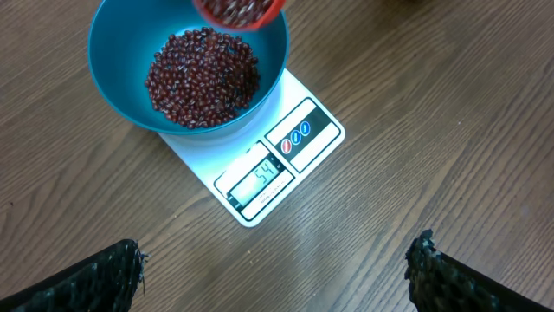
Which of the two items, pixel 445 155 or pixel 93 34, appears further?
pixel 445 155

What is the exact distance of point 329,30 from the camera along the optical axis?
35.6 cm

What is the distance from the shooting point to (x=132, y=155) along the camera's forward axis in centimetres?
31.6

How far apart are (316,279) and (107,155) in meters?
0.27

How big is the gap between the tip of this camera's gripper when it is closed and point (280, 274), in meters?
0.22

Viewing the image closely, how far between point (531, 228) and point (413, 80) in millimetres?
212

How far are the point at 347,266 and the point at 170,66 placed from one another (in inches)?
11.02

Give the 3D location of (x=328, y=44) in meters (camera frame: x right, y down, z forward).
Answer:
(0.063, -0.140, 0.352)

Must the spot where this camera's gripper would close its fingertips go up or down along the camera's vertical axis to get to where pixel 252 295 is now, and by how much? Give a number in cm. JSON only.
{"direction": "down", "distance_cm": 10.9}

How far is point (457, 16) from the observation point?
366mm

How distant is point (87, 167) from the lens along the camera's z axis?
1.022 feet

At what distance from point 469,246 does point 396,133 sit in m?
0.15

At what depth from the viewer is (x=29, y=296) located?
5.8 cm

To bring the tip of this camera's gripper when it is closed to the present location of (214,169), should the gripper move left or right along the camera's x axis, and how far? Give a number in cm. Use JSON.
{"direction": "left", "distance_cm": 6.6}

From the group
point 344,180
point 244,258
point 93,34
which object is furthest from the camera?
point 344,180

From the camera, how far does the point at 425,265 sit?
0.285 feet

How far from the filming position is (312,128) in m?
0.31

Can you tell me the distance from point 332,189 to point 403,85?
158 millimetres

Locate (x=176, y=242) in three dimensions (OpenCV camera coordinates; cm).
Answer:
(-10.8, 9.0, 29.7)

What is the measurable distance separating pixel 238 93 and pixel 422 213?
24.0 centimetres

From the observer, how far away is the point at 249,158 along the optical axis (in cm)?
29.7

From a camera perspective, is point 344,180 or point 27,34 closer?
point 344,180

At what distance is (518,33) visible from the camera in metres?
0.36

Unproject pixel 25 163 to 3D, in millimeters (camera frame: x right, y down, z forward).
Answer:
(-282, 7, 311)

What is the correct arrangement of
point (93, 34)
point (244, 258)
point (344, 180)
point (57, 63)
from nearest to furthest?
point (93, 34)
point (244, 258)
point (344, 180)
point (57, 63)

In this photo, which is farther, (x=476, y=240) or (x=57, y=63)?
(x=57, y=63)

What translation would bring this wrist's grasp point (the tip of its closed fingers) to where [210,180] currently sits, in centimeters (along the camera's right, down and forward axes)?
(-6.9, -0.9, 19.6)
